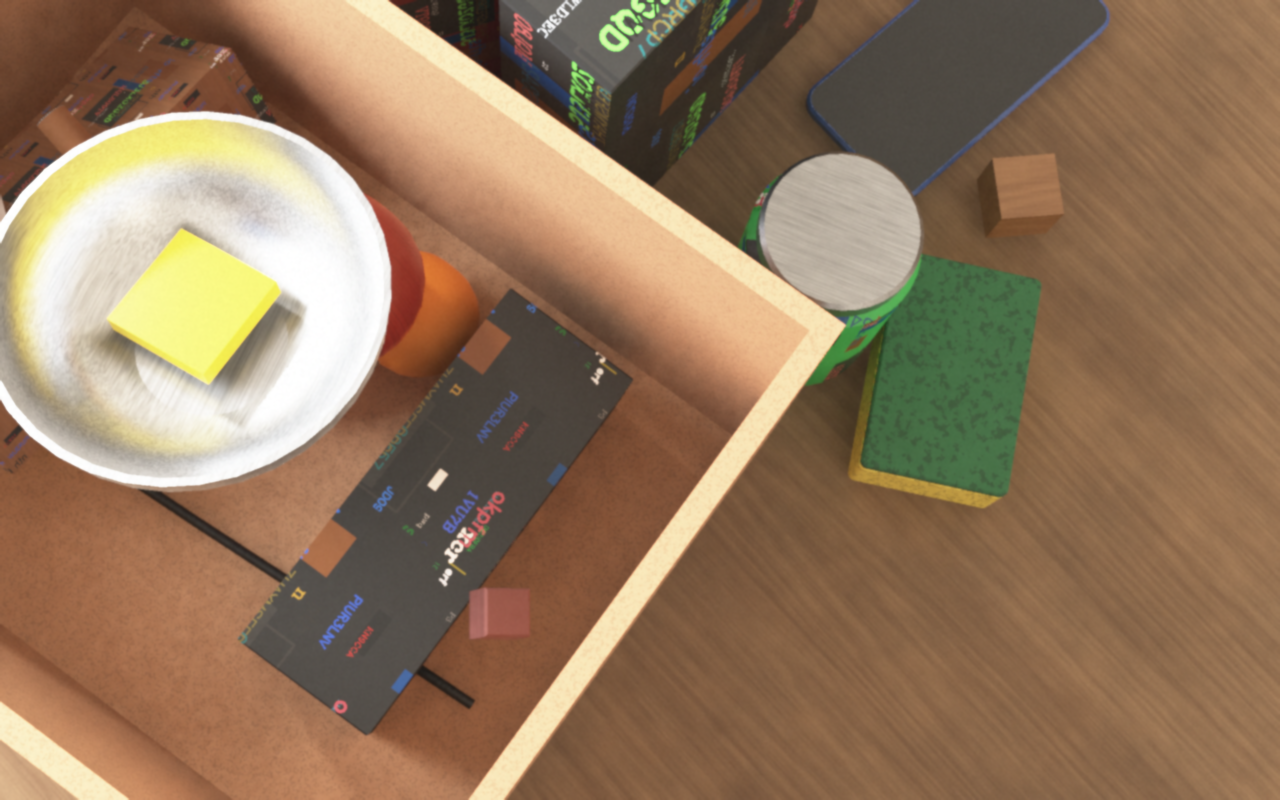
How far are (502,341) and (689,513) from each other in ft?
0.598

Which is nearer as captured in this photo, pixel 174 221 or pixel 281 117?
pixel 174 221

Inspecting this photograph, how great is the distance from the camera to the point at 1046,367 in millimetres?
899

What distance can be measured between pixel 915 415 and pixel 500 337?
0.204m

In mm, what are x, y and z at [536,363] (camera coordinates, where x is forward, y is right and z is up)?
(797, -47, 16)

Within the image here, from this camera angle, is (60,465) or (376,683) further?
(60,465)

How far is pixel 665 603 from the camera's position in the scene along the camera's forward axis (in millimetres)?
860

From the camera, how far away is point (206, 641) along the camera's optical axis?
0.840 metres

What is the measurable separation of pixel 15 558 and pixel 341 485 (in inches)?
6.17

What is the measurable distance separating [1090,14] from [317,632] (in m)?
0.512

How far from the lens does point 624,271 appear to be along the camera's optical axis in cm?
75.4

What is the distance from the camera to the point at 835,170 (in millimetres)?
766

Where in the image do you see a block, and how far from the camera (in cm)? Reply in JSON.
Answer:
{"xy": [1020, 195], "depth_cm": 88.4}

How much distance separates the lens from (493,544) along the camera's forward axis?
78.1 cm

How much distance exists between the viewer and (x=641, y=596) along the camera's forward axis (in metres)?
0.640

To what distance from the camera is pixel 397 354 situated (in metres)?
0.826

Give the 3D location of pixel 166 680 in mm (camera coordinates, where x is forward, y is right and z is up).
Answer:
(834, -223, -132)

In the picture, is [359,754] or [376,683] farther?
[359,754]
